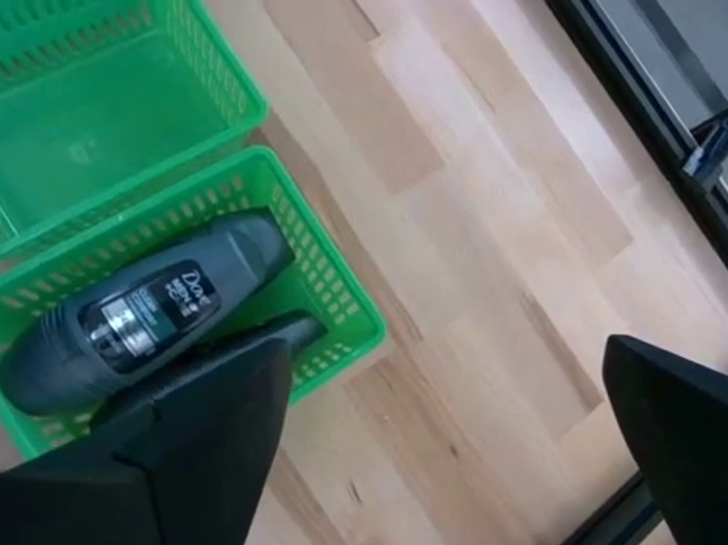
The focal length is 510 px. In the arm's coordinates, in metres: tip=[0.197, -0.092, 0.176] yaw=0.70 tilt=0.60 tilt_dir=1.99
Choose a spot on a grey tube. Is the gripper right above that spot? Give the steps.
Grey tube: at (149, 319)
Spot straight below the gripper: (369, 382)
Error right in the image ≈ -0.098 m
Error up in the image ≈ 0.024 m
Image right, in the arm's axes = (cos(yaw), sin(yaw)) = (cos(0.70), sin(0.70)) = (0.765, 0.644)
Image up, in the arm's axes = (-sin(yaw), cos(yaw)) = (-0.644, 0.765)
Move = error right × image right + error up × image up = -0.098 × (0.765, 0.644) + 0.024 × (-0.644, 0.765) = (-0.090, -0.045) m
New position = tip + move = (0.197, -0.092) + (-0.090, -0.045) = (0.107, -0.137) m
Length of the move = √((-0.090)² + (-0.045)²) = 0.101 m
Lined up (within 0.02 m)? 0.101 ≥ 0.02, so no
